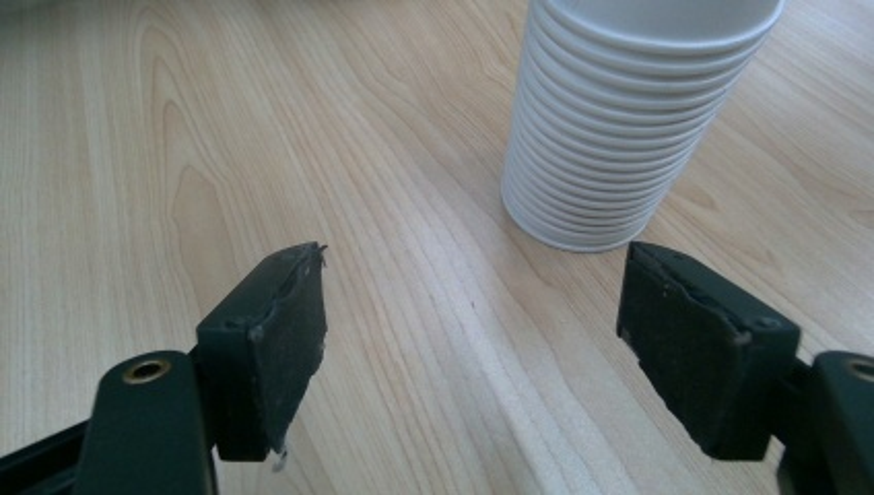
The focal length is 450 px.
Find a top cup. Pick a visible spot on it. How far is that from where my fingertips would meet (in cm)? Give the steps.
Where the fingertips would meet: at (471, 273), depth ~ 11.2 cm
Top cup: at (654, 25), depth ~ 11.5 cm
Ahead = object depth - fingertip depth = 11.5 - 11.2 = 0.3 cm
Right of the fingertips ~ 4.8 cm
Down from the fingertips ~ -6.4 cm
Distance = sqrt(ahead**2 + right**2 + down**2) = sqrt(0.3**2 + 4.8**2 + (-6.4)**2) = 8.0 cm
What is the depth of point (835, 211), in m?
0.21
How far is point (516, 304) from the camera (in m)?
0.19
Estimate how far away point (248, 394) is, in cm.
6.7
